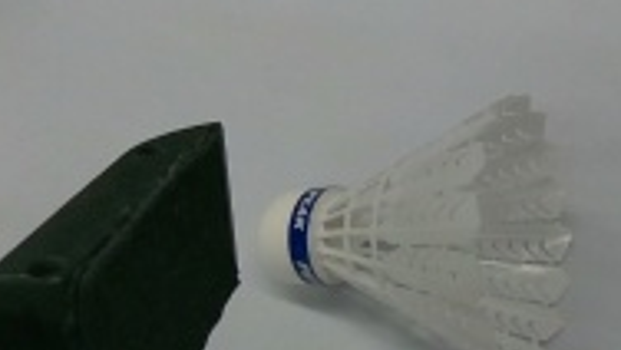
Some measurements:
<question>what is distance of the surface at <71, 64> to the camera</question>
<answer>approximately 28.8 centimeters</answer>
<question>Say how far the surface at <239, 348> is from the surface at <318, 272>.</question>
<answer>approximately 3.3 centimeters</answer>
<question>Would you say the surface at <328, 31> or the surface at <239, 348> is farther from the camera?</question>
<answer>the surface at <328, 31></answer>
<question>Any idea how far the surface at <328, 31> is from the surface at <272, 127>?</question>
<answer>approximately 4.5 centimeters</answer>
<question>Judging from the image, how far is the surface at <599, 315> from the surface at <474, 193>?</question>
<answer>approximately 6.0 centimeters</answer>
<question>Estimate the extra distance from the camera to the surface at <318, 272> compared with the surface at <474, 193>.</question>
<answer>approximately 4.3 centimeters</answer>
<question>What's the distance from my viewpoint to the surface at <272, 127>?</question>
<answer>approximately 24.2 centimeters</answer>
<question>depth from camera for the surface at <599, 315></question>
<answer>approximately 17.4 centimeters</answer>
